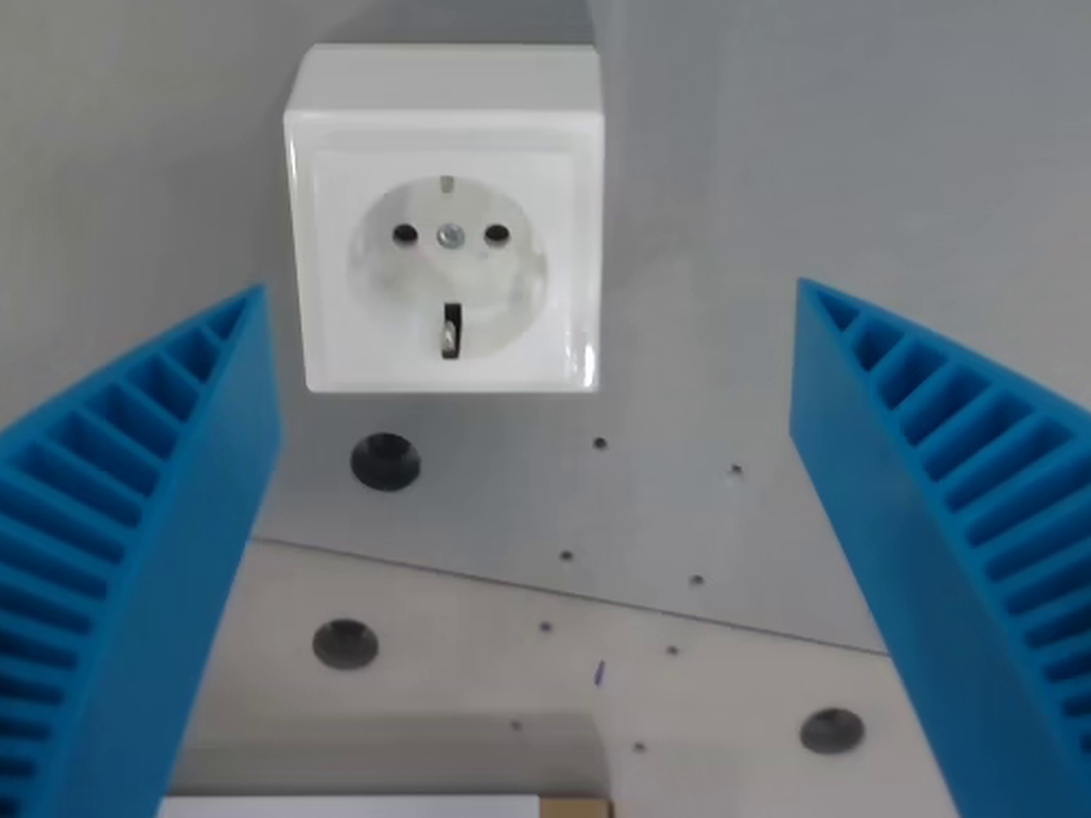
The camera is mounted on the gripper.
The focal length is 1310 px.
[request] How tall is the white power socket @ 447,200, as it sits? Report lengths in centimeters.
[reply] 4.8
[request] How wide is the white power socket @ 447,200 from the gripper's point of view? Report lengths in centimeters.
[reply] 6.0
